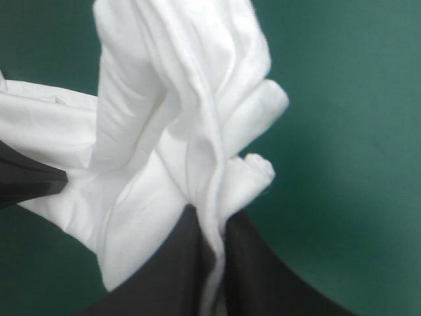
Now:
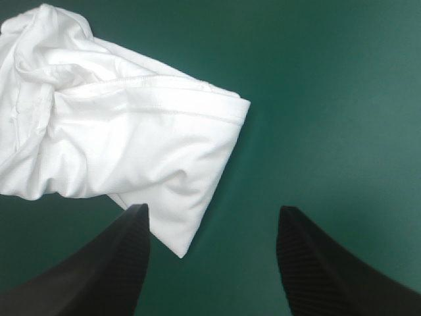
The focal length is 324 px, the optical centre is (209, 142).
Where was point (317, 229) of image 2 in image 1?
on the gripper
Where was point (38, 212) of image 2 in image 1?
out of view
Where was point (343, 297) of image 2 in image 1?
on the gripper
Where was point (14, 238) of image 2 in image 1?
out of view
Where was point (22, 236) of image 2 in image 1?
out of view
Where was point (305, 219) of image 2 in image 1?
on the gripper
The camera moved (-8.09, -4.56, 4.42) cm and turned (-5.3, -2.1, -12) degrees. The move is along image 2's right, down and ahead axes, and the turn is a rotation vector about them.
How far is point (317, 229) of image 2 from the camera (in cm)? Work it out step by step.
Same point in image 1: it moves with the camera, so can't triangulate
Estimated depth ≈ 10.0 cm
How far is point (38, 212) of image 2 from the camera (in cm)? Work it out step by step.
Same point in image 1: out of view, so can't triangulate
Estimated depth ≈ 36.7 cm
